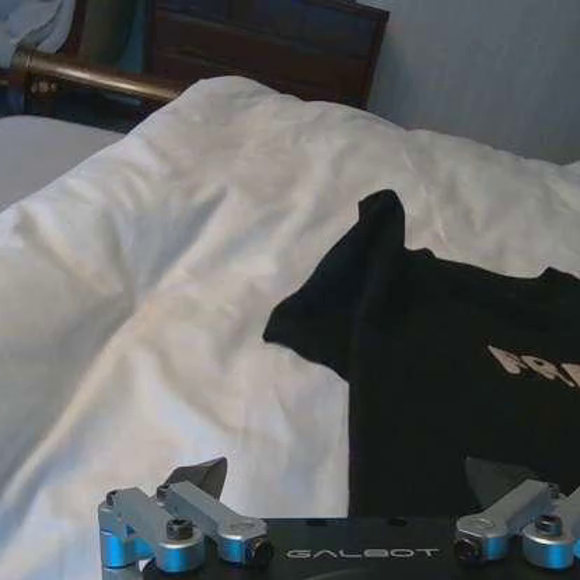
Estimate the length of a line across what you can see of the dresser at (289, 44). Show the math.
Physical size ≈ 112.3 cm
Edges: (146, 27), (377, 56)
Size in the image = √((377 − 146)² + (56 − 27)²) = 233 px
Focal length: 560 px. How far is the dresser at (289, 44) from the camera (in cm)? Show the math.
Distance from the camera = focal length × physical size ÷ size in the image = 560 × 112.3 ÷ 233 = 269.9 cm
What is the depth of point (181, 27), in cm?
264.5
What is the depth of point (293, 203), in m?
0.715
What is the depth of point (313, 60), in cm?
271.0
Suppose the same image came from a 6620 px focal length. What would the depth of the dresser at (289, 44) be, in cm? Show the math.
Distance from the camera = focal length × physical size ÷ size in the image = 6620 × 112.3 ÷ 233 = 3190.7 cm
